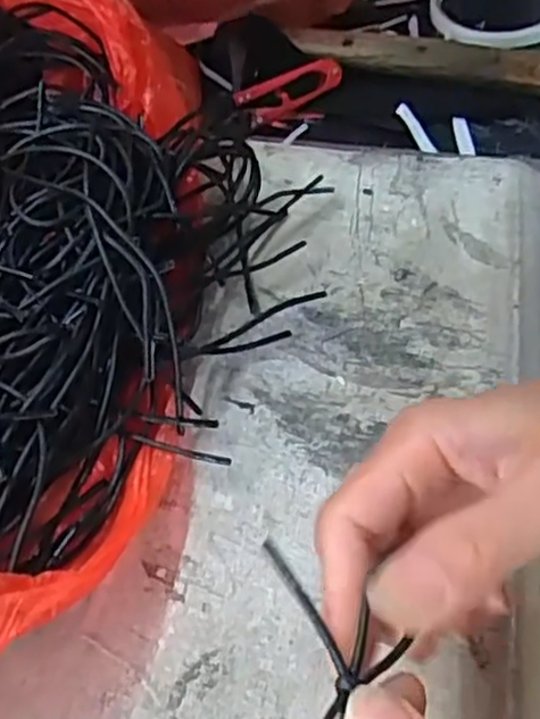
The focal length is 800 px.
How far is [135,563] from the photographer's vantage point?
0.295 meters

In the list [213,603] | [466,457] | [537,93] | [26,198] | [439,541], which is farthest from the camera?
[537,93]

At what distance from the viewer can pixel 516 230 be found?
38.0cm

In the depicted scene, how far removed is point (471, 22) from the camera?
50.4cm

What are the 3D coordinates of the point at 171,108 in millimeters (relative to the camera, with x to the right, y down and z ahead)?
(-49, -125, 393)

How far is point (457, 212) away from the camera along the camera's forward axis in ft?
1.272

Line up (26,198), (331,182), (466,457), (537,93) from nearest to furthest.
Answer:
(466,457)
(26,198)
(331,182)
(537,93)

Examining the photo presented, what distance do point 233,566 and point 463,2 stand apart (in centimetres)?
41.4

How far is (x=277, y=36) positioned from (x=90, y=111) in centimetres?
15.3

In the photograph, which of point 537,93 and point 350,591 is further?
point 537,93

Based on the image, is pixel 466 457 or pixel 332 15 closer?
pixel 466 457

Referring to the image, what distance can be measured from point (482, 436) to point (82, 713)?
0.531 feet

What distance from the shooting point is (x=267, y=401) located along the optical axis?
33.4 cm

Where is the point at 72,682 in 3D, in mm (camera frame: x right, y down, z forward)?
(-68, 110, 273)

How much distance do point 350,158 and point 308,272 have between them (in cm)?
7.7

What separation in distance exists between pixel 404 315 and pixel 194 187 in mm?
124

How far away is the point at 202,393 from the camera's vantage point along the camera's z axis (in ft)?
1.100

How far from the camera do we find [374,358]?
13.45 inches

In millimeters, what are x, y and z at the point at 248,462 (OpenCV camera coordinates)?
(-9, 41, 318)

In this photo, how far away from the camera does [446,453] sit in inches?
8.88

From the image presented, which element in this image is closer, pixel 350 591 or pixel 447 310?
pixel 350 591

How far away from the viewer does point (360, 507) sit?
0.741ft

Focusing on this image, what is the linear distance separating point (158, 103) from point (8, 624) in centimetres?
25.5
